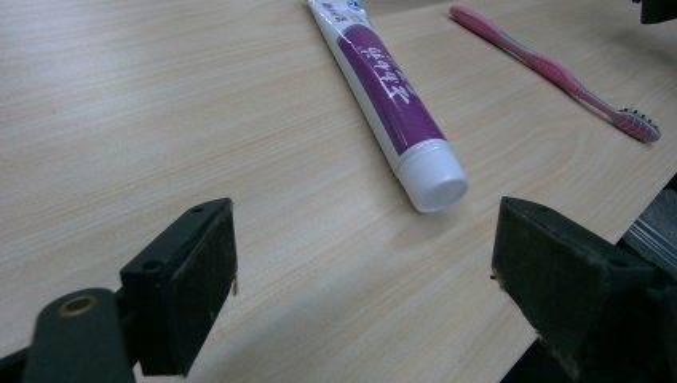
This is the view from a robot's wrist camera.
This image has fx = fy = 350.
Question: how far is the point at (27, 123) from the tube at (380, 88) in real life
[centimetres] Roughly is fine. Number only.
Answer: 17

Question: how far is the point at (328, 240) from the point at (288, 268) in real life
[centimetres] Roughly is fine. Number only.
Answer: 2

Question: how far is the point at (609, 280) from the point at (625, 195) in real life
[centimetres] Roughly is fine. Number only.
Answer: 20

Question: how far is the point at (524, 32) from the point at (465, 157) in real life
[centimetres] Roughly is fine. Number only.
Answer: 20

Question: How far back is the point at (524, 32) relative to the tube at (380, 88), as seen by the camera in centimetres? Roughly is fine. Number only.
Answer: 13

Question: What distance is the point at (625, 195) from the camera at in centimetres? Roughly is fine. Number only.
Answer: 21

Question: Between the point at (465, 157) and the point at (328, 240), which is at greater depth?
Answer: point at (465, 157)

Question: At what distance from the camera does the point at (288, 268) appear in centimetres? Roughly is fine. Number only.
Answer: 14

